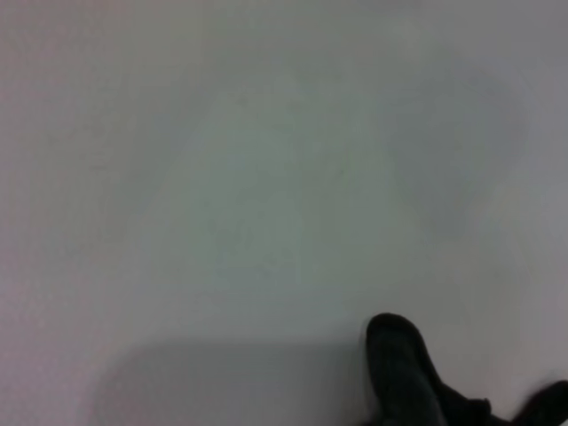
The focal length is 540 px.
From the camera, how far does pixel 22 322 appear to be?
0.480ft

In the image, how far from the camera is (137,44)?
7.20 inches

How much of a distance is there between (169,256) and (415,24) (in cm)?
17.0

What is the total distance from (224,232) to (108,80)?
6.2cm

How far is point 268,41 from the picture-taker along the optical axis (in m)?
0.212

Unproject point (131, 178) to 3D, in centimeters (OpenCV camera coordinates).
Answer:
(-5.0, -1.1, 17.1)

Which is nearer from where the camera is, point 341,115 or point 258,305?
point 258,305

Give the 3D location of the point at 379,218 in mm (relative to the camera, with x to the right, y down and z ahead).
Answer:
(36, 2, 219)

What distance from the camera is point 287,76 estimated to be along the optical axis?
21.2 cm

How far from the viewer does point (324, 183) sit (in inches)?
8.22

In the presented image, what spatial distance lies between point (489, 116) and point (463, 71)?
26 mm

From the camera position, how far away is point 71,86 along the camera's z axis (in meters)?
0.168

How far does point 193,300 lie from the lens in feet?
0.562

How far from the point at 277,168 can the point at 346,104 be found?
0.157 feet

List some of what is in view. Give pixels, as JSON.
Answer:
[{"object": "rag", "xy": [404, 377]}]

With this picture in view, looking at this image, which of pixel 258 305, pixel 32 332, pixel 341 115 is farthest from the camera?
pixel 341 115

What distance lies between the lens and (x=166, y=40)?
0.189 metres

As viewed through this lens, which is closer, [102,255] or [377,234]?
[102,255]
